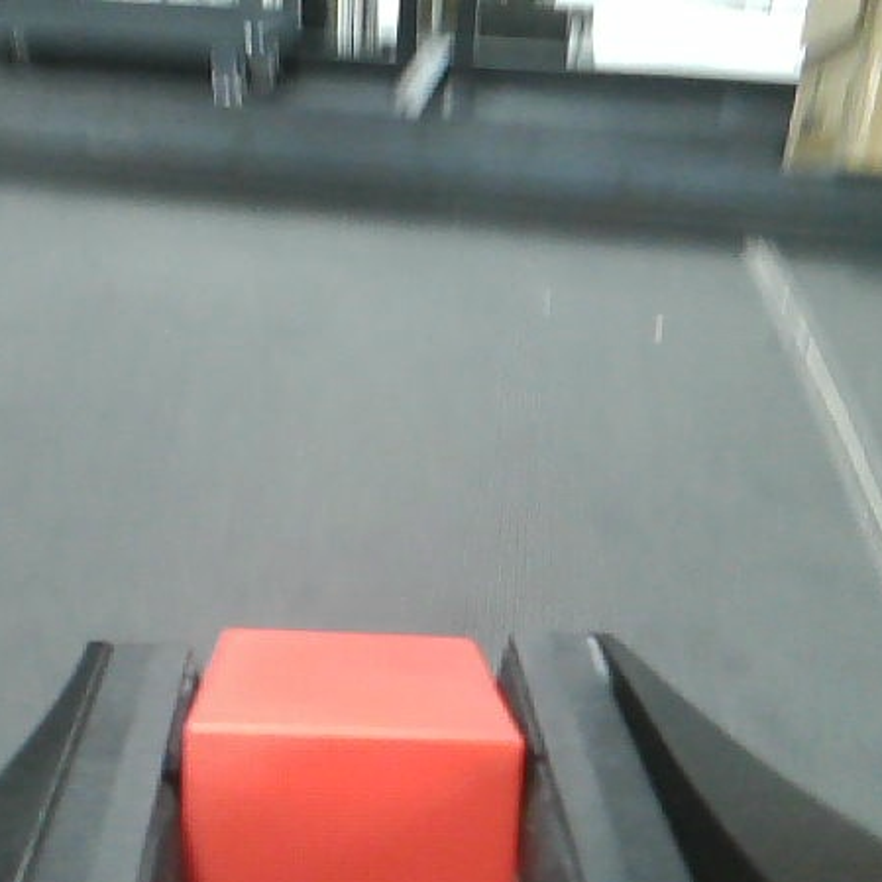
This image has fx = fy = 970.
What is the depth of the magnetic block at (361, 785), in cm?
8.9
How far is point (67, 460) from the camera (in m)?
0.59
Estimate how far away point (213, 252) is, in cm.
87.8
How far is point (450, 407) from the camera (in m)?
0.65
